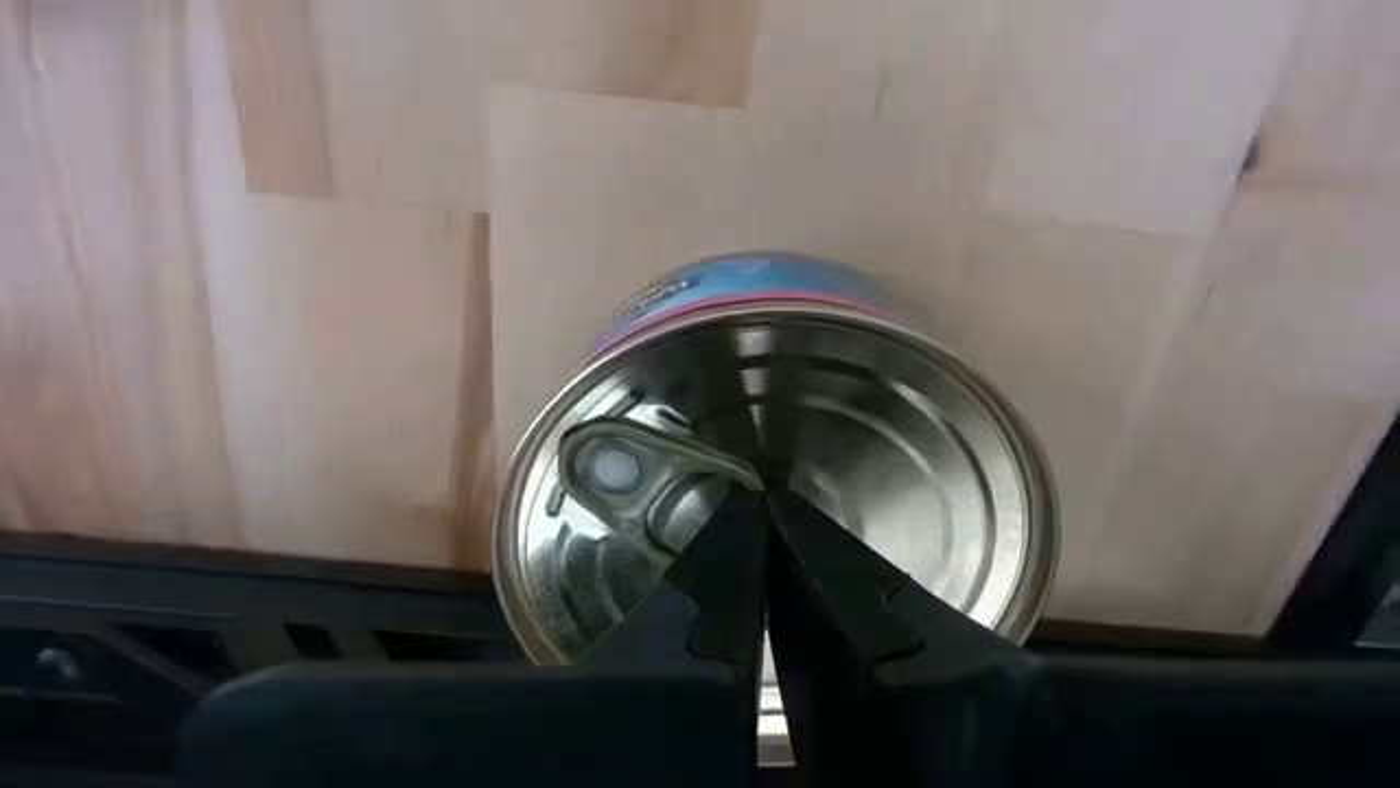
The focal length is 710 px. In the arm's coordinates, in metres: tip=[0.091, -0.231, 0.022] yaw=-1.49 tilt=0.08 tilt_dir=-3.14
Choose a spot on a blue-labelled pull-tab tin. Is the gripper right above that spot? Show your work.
Blue-labelled pull-tab tin: at (919, 504)
Where the gripper would land: (760, 445)
Gap right in the image ≈ 0.022 m
Gap up in the image ≈ 0.006 m (measured in the arm's xy plane; from this camera angle, the point appears below the landing spot)
Image right, in the arm's axes = (cos(yaw), sin(yaw)) = (cos(-1.49), sin(-1.49)) = (0.081, -0.997)
Image up, in the arm's axes = (-sin(yaw), cos(yaw)) = (0.997, 0.081)
Move = gap right × image right + gap up × image up = 0.022 × (0.081, -0.997) + 0.006 × (0.997, 0.081) = (0.008, -0.021) m
Goal = tip + move = (0.091, -0.231) + (0.008, -0.021) = (0.099, -0.252) m
Length of the move = √(0.008² + (-0.021)²) = 0.022 m
Lined up (within 0.02 m)? 0.022 ≥ 0.02, so no
